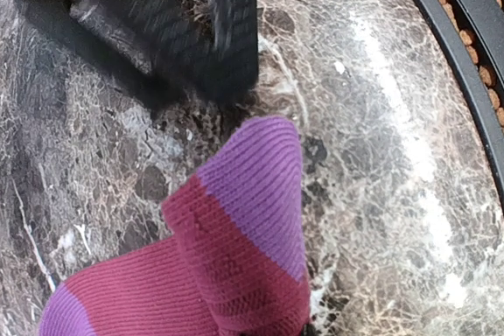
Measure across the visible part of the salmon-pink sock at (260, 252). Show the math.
Physical span ≈ 3.4 cm
Edges: (183, 257), (303, 250)
Apparent span = sqrt((303 - 183)^2 + (257 - 250)^2) = 120 px
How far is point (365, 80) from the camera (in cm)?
10.2
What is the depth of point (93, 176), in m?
0.13
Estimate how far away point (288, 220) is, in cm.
8.0
